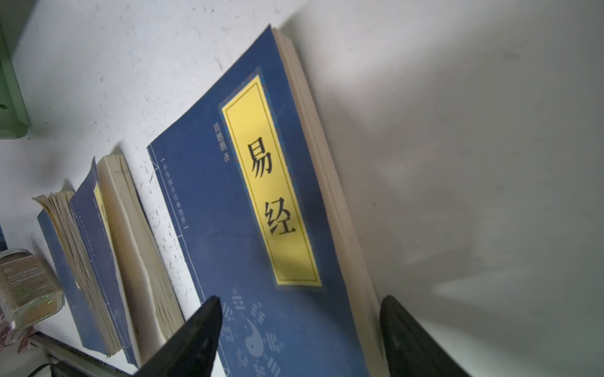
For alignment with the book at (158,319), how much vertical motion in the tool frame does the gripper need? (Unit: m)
0.075m down relative to the gripper axis.
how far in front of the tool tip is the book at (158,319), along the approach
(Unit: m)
Around 0.043m forward.
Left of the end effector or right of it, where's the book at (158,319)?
I'd say left.
